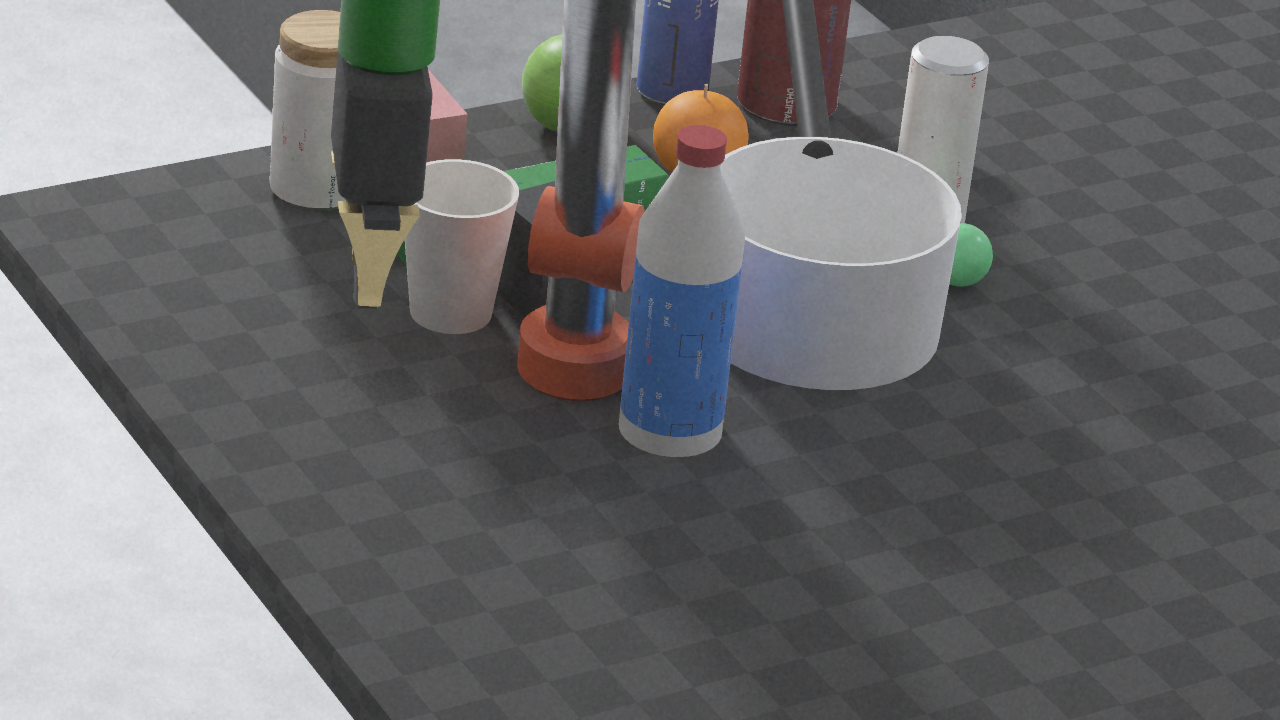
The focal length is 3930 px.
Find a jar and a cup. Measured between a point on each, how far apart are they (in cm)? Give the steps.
Jar: at (305, 111), depth ≈ 263.6 cm
Cup: at (459, 244), depth ≈ 251.5 cm
Gap across the image ≈ 14.3 cm
Depth gap = 263.6 - 251.5 = 12.1 cm
Straight-line distance = √(gap across the image² + depth gap²) = √(14.3² + 12.1²) = 18.7 cm
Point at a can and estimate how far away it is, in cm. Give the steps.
Location: (945, 109)
Edges: (902, 121), (977, 132)
Size in the image = √((977 - 902)² + (132 - 121)²) = 76 px
Physical size ≈ 5.2 cm
Distance from the camera = focal length × physical size / size in the image = 3930 × 5.2 / 76 = 268.9 cm
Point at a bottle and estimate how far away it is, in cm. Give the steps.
Location: (683, 305)
Edges: (666, 455), (704, 125)
Size in the image = √((704 - 666)² + (455 - 125)²) = 332 px
Physical size ≈ 21.6 cm
Distance from the camera = focal length × physical size / size in the image = 3930 × 21.6 / 332 = 255.7 cm
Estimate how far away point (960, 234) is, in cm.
264.9
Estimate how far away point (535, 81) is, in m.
2.773
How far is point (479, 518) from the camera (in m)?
2.382
